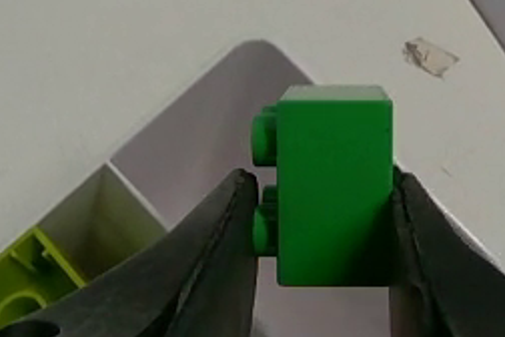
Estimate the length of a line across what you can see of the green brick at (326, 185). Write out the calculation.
Physical span ≈ 1.9 cm
Edges: (275, 185), (393, 185)
Span in pixels = 393 - 275 = 118 px
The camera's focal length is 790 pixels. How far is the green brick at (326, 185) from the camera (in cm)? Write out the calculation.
Depth = focal length * physical span / span in pixels = 790 * 1.9 / 118 = 12.7 cm
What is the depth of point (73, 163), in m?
0.311
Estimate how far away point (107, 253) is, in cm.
20.8
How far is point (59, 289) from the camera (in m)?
0.185
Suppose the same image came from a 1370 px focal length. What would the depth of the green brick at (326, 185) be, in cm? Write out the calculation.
Depth = focal length * physical span / span in pixels = 1370 * 1.9 / 118 = 22.1 cm
